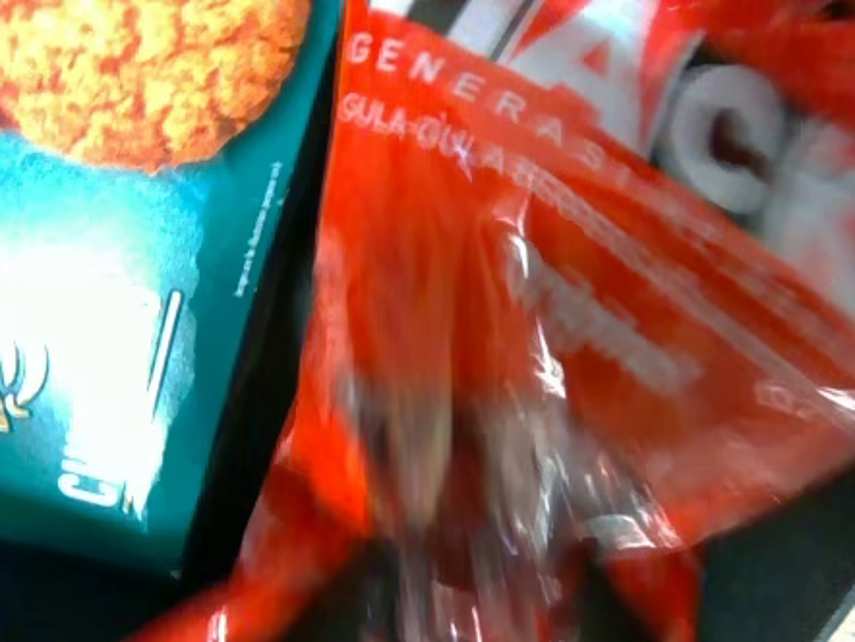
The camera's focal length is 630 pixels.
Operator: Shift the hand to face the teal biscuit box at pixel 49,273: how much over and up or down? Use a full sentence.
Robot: The sideways and vertical offset from the gripper's axis to the teal biscuit box is 7.0 cm to the left and 3.7 cm up.
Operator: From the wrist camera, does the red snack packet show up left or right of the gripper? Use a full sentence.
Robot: With the gripper as reference, the red snack packet sits to the right.
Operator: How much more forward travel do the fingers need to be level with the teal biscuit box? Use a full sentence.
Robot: Measured along the approach axis, the fingertips are short of the teal biscuit box by 3.0 cm.
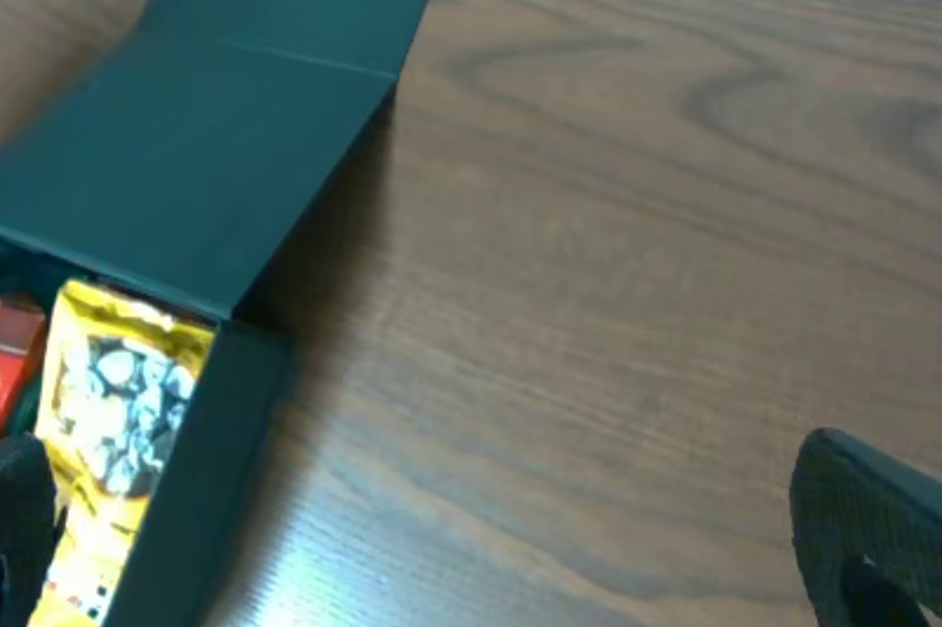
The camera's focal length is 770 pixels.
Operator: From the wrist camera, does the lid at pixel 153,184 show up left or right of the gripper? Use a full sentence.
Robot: With the gripper as reference, the lid at pixel 153,184 sits to the left.
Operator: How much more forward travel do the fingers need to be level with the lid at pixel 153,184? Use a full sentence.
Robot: Measured along the approach axis, the fingertips are short of the lid at pixel 153,184 by 31.2 cm.
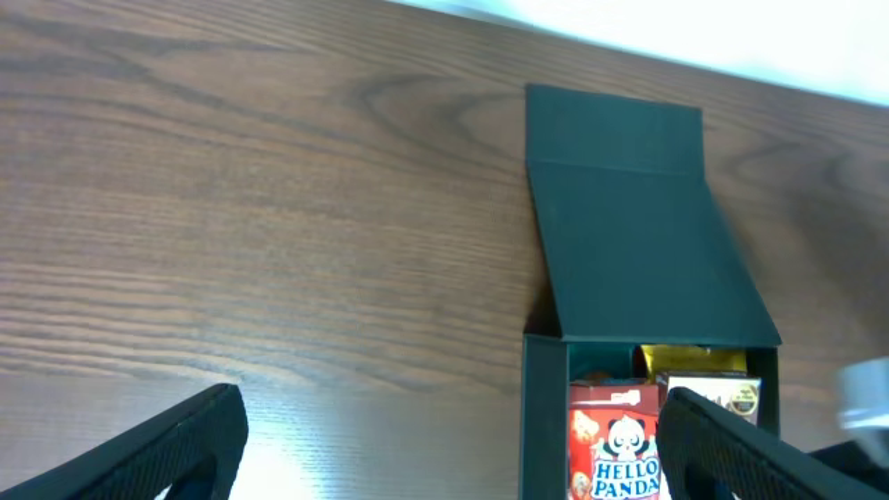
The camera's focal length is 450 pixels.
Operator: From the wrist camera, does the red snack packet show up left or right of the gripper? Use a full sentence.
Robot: With the gripper as reference, the red snack packet sits to the right.
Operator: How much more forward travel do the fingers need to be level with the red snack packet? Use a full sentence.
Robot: Measured along the approach axis, the fingertips are short of the red snack packet by 17.2 cm.
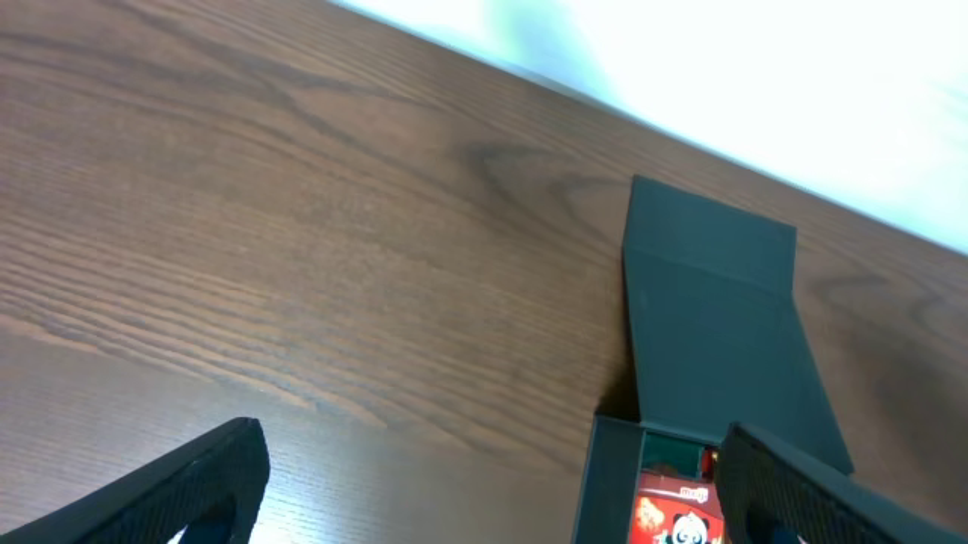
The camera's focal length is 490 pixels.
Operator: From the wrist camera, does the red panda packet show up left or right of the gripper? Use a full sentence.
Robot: With the gripper as reference, the red panda packet sits to the right.
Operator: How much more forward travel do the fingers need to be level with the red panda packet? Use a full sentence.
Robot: Measured along the approach axis, the fingertips are short of the red panda packet by 17.0 cm.
